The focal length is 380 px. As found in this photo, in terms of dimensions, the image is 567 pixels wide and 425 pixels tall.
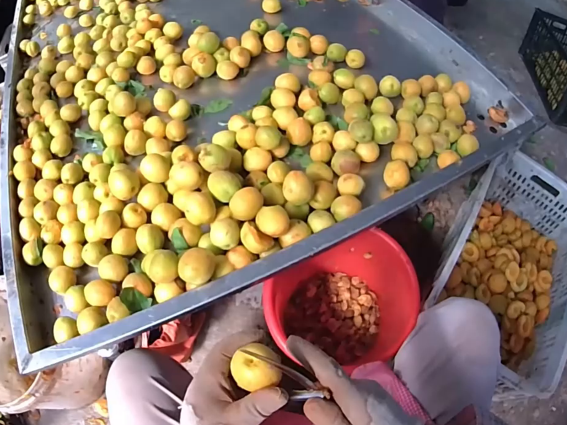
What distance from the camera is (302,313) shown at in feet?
2.887

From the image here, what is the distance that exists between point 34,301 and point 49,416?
50.3 centimetres

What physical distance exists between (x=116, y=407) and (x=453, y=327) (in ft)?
1.583

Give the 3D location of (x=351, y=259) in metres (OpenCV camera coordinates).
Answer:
(0.166, 0.112, 0.901)

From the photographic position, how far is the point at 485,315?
47.1 cm

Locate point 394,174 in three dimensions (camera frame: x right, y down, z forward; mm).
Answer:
(180, -60, 589)

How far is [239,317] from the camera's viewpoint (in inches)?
36.26

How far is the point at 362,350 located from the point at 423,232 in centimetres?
39.2

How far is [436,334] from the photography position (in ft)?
1.622

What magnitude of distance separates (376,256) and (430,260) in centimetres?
33.1

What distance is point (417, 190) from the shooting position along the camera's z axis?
0.561 meters

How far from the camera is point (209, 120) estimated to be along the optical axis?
703 mm

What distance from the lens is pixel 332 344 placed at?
83.1 centimetres

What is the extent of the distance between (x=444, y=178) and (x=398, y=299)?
0.285m

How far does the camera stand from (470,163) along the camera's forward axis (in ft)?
1.929

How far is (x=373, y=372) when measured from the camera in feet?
1.843

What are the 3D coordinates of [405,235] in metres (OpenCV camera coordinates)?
(0.345, 0.065, 1.023)
